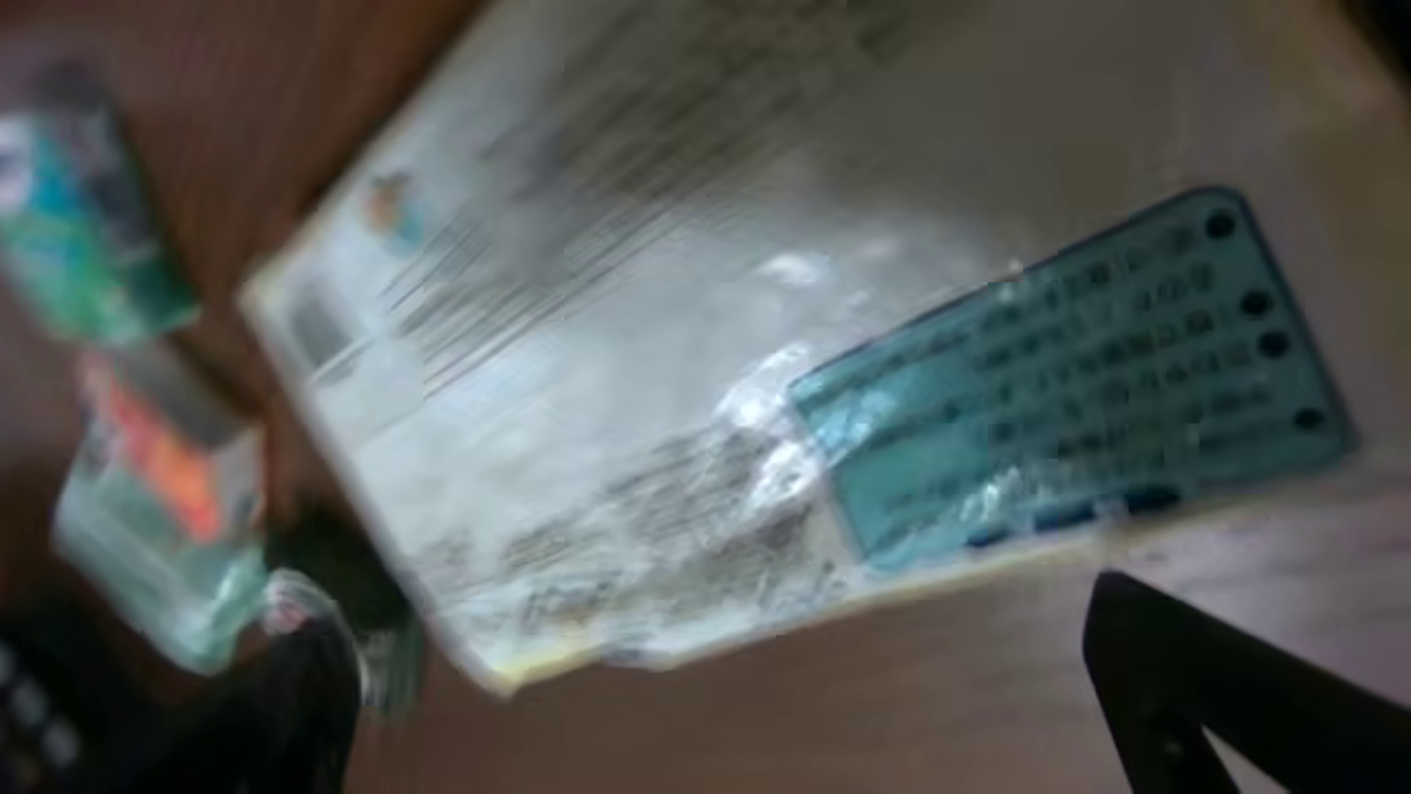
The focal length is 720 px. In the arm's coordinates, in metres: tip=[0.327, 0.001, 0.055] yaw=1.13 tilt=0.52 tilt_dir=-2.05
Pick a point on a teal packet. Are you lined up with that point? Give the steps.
Teal packet: at (95, 279)
Where the gripper would land: (860, 452)
Offset right in the image ≈ -0.248 m
Offset up in the image ≈ 0.011 m
Image right, in the arm's axes = (cos(yaw), sin(yaw)) = (cos(1.13), sin(1.13)) = (0.427, 0.904)
Image up, in the arm's axes = (-sin(yaw), cos(yaw)) = (-0.904, 0.427)
Move = offset right × image right + offset up × image up = -0.248 × (0.427, 0.904) + 0.011 × (-0.904, 0.427) = (-0.116, -0.219) m
Target = tip + move = (0.327, 0.001) + (-0.116, -0.219) = (0.211, -0.218) m
Distance to move = √((-0.116)² + (-0.219)²) = 0.248 m
Lined up (within 0.02 m)? 0.248 ≥ 0.02, so no
